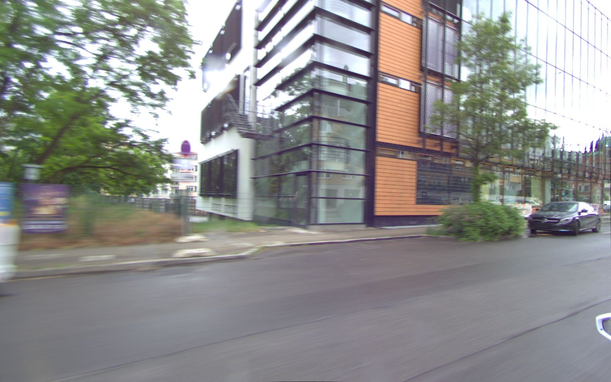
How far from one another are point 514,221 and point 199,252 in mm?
11556

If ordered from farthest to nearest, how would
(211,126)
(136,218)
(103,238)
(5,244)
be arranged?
(211,126)
(136,218)
(103,238)
(5,244)

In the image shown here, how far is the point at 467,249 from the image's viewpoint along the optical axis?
9.48 m

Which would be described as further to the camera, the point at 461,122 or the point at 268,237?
the point at 461,122

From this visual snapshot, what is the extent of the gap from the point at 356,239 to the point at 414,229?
4.13 meters

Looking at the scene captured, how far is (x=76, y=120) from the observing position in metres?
16.4

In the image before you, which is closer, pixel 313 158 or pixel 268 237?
pixel 268 237

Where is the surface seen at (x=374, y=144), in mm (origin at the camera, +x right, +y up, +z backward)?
(3107, 2200, -14589)

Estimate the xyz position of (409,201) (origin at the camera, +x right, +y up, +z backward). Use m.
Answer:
(5.10, -0.36, -15.73)

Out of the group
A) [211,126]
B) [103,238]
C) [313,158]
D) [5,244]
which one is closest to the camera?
[5,244]

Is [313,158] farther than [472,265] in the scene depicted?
Yes

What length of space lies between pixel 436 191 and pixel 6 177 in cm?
4467

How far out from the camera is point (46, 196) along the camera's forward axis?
7.89 m

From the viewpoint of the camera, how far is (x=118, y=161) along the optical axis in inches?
670

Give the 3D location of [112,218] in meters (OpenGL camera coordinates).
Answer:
(-6.18, -0.76, -9.90)

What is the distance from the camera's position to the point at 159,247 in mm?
8548

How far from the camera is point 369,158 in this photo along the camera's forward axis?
47.8ft

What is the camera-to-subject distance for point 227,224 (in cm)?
1208

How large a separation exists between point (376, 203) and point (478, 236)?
14.7 feet

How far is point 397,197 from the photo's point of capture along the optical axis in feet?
50.3

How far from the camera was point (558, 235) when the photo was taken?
42.0ft

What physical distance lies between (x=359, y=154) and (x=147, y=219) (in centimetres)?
920

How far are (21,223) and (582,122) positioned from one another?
34330 mm
